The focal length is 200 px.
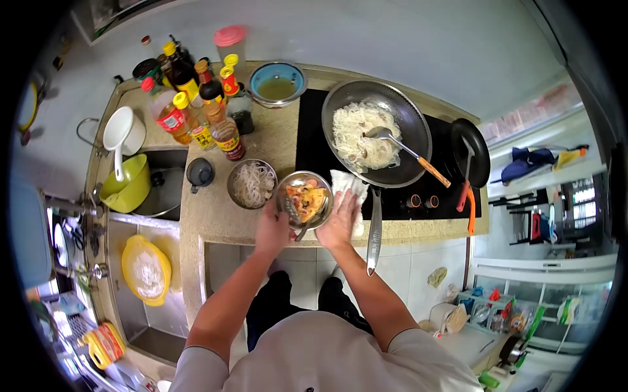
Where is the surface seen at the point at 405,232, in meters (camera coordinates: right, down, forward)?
(0.292, 0.131, 0.615)

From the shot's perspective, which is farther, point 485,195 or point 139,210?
point 485,195

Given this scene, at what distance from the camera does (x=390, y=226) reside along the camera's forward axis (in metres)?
0.615

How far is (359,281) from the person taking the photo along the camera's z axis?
1.416ft

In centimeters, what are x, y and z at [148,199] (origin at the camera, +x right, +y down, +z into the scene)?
(-67.8, 2.6, 59.1)

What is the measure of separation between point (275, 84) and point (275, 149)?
0.713 ft

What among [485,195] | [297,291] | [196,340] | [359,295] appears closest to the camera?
[196,340]

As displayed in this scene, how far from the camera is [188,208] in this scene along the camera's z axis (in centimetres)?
49.7

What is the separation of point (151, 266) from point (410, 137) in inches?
40.32

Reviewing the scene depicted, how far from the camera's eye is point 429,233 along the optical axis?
2.090 feet

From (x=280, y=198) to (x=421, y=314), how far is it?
184.2 cm

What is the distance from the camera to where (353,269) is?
1.475 ft

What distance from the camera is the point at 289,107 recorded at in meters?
0.606

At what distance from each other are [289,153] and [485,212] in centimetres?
92.1

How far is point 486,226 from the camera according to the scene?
70.2 centimetres

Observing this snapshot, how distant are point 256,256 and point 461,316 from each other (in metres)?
1.775

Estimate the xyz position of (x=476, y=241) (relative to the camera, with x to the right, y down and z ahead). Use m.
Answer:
(1.716, 0.522, 1.633)

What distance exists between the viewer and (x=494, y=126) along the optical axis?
49.89 inches

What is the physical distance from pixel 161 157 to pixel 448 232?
1283 mm

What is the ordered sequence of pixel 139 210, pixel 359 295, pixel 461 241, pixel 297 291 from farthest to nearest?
pixel 461 241
pixel 297 291
pixel 139 210
pixel 359 295

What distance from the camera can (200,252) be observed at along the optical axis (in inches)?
19.27

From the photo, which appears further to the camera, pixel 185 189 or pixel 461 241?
pixel 461 241
